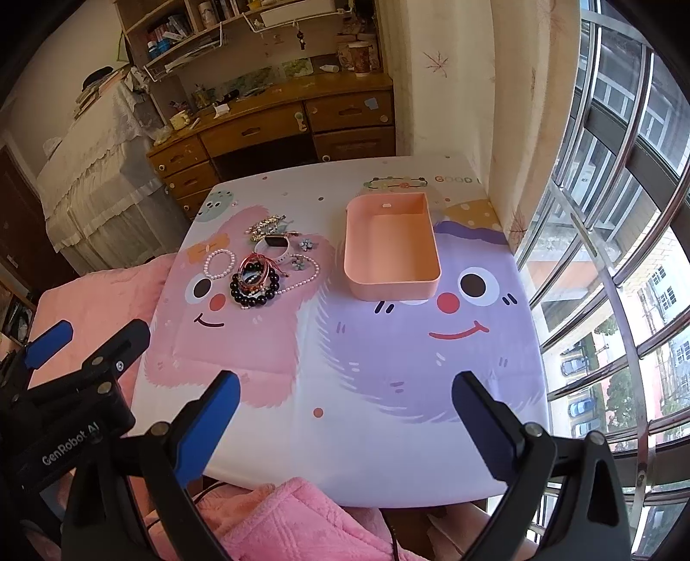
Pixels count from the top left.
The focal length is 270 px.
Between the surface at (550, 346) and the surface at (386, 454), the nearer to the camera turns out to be the surface at (386, 454).
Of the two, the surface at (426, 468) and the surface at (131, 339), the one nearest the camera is the surface at (131, 339).
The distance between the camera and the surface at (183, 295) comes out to 43.7 centimetres.
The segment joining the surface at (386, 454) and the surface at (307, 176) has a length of 55.8 centimetres.
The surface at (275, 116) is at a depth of 83.8 centimetres.
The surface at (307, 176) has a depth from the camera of 55.5 centimetres.
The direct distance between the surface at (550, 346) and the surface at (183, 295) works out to 77.5 centimetres.
